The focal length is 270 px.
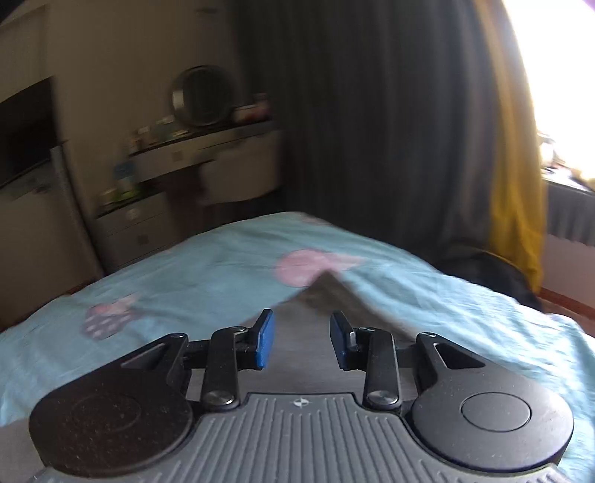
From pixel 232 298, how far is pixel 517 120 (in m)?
0.949

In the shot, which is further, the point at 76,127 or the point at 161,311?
the point at 76,127

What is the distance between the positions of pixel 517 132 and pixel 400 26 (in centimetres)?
55.9

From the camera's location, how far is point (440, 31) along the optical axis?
617 mm

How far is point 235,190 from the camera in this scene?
1.353m

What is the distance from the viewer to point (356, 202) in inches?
51.17

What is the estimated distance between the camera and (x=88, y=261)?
1.431 metres

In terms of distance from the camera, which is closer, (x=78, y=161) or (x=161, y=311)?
(x=161, y=311)

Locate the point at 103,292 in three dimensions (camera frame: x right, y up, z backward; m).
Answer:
(-0.396, -0.084, -0.455)

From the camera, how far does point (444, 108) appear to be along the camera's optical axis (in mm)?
755

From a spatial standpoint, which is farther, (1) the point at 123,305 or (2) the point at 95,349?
(1) the point at 123,305

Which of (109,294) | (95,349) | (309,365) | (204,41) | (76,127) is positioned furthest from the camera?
(204,41)

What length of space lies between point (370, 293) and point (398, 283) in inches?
1.94

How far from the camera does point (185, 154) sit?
1.325 m

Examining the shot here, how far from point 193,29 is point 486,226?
208.7 cm

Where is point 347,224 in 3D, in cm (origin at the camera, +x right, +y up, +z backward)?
(23.6, 13.7, -140.4)

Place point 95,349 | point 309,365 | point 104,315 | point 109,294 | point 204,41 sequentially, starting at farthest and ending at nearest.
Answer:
point 204,41 > point 109,294 > point 104,315 > point 95,349 > point 309,365

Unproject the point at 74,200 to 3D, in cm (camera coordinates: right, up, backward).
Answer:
(-125.2, 28.2, -114.5)

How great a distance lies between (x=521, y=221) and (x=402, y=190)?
48.4cm

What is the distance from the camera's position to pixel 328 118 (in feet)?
4.049

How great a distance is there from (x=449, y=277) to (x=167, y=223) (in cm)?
137.2

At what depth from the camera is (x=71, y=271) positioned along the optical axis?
54.17 inches

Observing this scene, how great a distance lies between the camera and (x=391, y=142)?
979mm
